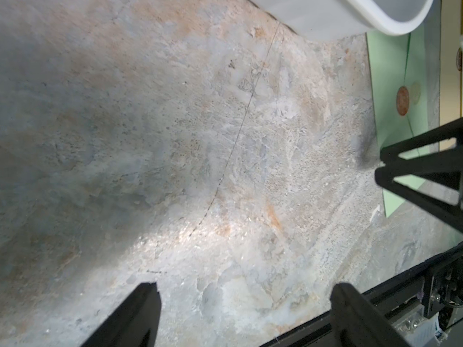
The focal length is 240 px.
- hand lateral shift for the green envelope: Right by 6 inches.
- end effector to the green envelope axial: 8 inches.
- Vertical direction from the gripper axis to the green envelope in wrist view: Up.
